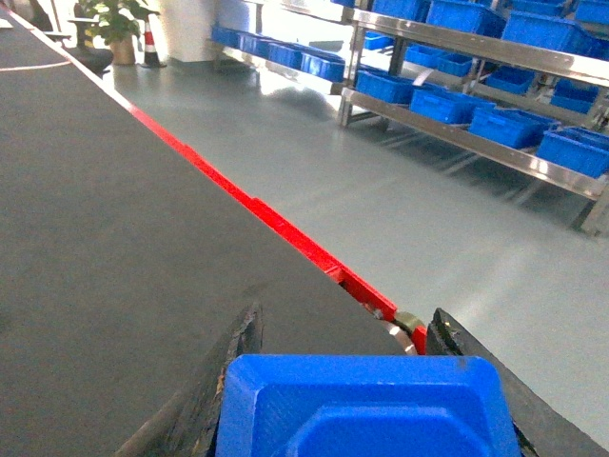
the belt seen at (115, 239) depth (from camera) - 0.561 m
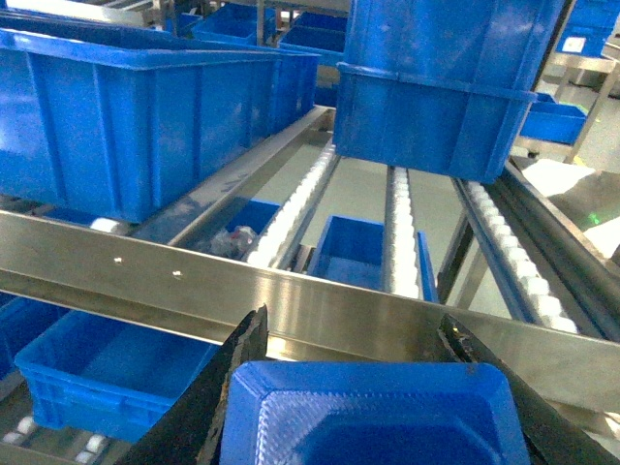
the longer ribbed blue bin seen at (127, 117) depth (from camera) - 0.360 m
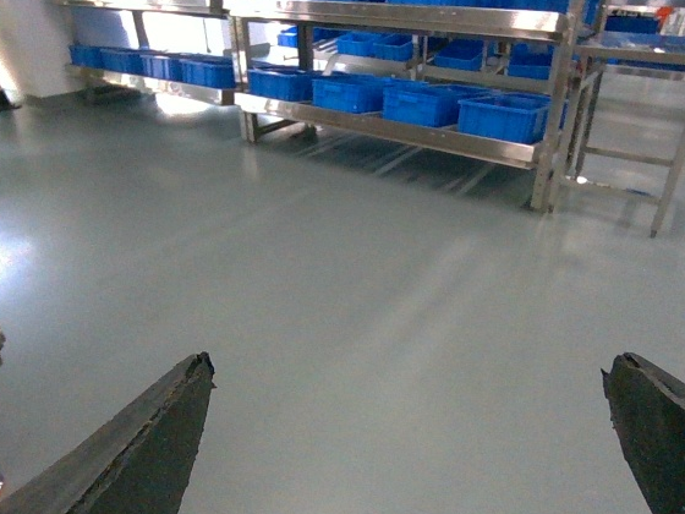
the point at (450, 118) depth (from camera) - 2.536 m
